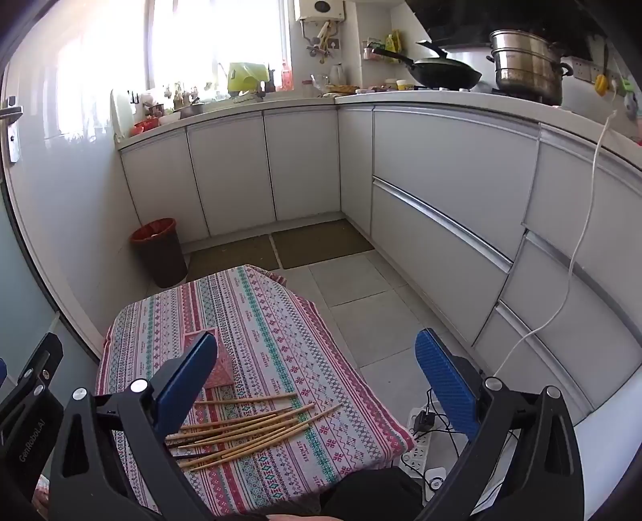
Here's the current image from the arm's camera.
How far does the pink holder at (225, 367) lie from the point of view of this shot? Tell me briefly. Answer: 41.5 centimetres.
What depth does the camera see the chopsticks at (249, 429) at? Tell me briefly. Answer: About 36.0 centimetres.
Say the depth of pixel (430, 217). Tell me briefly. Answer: Approximately 74.0 centimetres.
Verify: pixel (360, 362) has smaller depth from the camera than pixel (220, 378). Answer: no
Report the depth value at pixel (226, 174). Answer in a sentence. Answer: Pixel (226, 174) sits about 118.8 centimetres away.
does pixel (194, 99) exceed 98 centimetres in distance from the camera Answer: yes
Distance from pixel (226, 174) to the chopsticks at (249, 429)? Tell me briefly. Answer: Best guess: 118.8 centimetres.
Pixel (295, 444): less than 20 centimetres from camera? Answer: no
